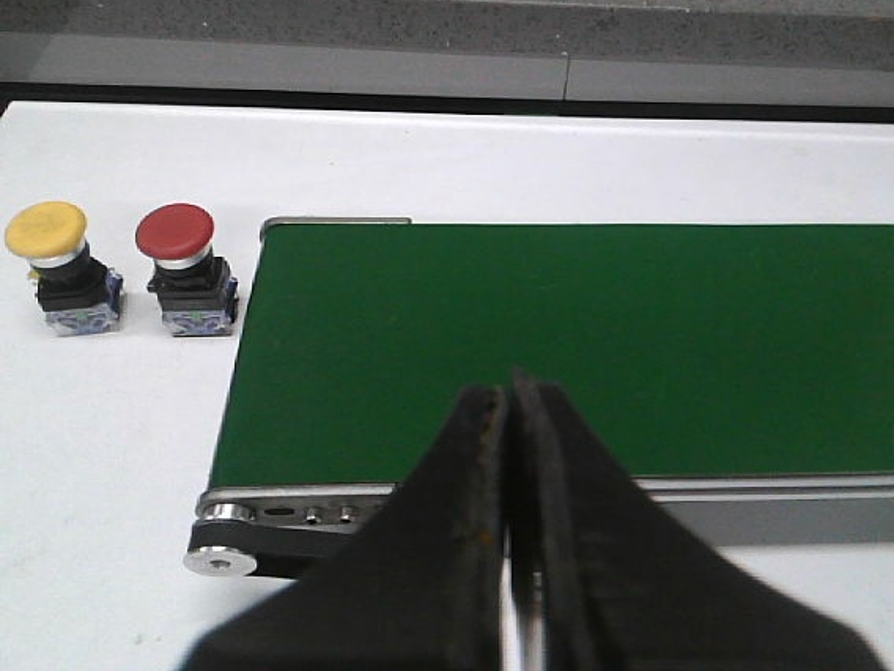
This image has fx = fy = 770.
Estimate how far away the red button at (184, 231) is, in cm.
37.5
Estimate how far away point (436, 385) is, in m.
0.353
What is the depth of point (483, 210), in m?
0.529
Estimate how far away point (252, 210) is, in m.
0.517
